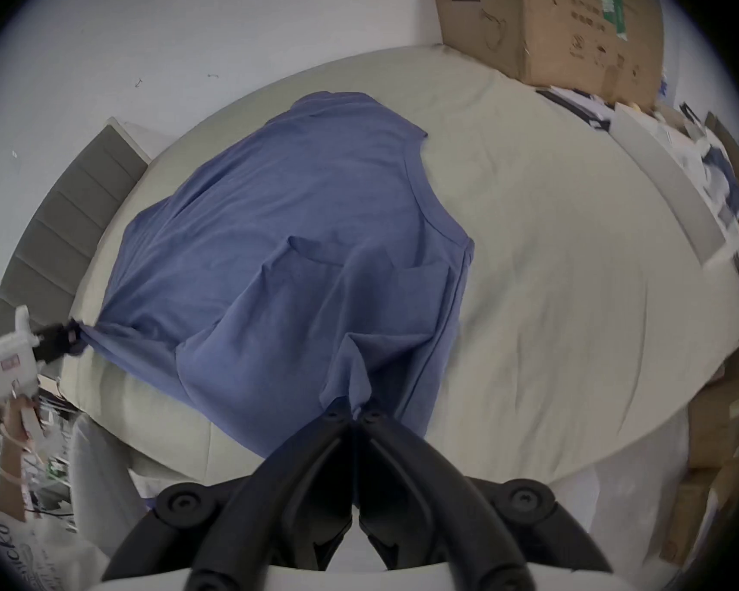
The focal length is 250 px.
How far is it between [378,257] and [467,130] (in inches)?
8.86

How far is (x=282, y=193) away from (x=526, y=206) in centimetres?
26.0

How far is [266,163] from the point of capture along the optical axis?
299 mm

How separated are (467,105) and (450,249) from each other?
28.9 cm

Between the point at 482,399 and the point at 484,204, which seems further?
the point at 484,204

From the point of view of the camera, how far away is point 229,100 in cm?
72.3

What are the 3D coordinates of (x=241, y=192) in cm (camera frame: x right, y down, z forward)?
(-17.0, -14.1, 28.4)

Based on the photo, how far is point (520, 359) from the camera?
0.14m

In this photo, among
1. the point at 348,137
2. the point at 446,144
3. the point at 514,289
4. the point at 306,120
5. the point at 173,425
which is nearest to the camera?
the point at 514,289

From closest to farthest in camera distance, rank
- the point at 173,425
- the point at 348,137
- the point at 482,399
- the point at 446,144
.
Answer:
the point at 482,399, the point at 173,425, the point at 446,144, the point at 348,137

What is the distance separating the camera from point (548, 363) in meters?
0.14

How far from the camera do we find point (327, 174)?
0.26 m

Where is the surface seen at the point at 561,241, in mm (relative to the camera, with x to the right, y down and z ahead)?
(166, -47, 169)

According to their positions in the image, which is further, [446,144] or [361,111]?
[361,111]

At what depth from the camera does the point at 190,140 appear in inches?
24.34

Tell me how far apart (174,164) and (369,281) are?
79.6 centimetres

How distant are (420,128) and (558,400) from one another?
327 mm

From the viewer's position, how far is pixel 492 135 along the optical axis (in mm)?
244

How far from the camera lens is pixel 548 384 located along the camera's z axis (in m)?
0.13

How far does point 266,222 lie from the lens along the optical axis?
246 mm

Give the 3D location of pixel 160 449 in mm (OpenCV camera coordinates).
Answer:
(-233, 176, 172)

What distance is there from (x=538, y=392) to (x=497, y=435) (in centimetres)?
3.9

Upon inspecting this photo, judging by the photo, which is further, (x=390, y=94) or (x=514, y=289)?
(x=390, y=94)
